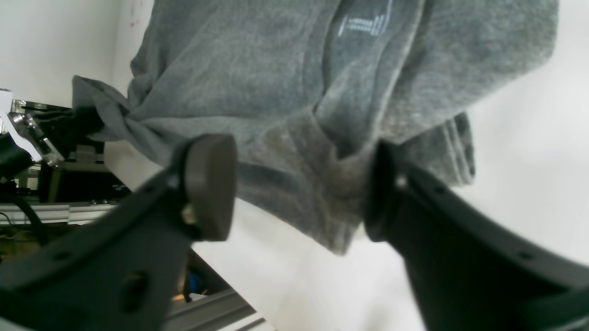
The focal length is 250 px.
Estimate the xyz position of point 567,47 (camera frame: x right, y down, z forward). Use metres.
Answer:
(0.100, -0.044, 0.090)

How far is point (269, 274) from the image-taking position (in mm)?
189

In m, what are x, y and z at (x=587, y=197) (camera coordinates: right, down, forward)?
(0.101, 0.011, 0.085)

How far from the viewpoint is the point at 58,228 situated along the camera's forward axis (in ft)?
2.445

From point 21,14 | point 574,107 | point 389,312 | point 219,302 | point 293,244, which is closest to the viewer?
point 574,107

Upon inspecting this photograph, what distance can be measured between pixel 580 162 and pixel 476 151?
1.24 inches

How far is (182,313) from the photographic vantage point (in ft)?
0.903

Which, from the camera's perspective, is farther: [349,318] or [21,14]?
[21,14]

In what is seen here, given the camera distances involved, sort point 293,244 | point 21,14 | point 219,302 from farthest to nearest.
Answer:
point 21,14 → point 219,302 → point 293,244

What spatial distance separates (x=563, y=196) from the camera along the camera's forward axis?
89 millimetres

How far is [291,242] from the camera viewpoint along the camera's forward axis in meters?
0.177

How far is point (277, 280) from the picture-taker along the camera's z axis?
183mm

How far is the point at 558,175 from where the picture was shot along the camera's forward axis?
9.0 centimetres

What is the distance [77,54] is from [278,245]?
878mm

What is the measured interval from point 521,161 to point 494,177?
0.034 ft

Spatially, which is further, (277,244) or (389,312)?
(277,244)

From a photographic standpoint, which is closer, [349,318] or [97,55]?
[349,318]

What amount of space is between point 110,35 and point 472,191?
0.944 metres

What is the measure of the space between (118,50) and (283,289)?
2.517 feet

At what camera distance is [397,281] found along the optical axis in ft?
0.412

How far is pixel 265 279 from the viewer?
0.629 feet

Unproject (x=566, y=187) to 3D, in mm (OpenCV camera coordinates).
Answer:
(97, 8, 89)
